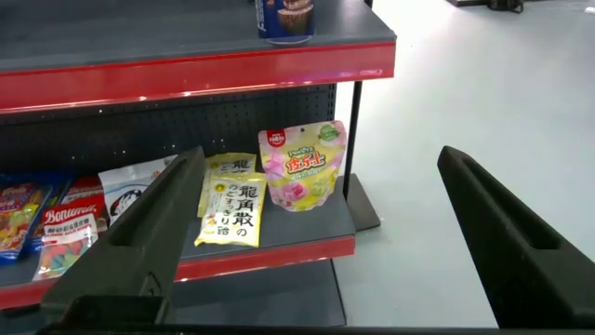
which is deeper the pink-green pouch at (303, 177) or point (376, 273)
point (376, 273)
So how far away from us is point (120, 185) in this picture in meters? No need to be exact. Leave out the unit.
0.69
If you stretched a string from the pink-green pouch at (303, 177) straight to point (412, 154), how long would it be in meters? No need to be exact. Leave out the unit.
1.12
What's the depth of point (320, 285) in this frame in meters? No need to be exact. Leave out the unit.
1.00
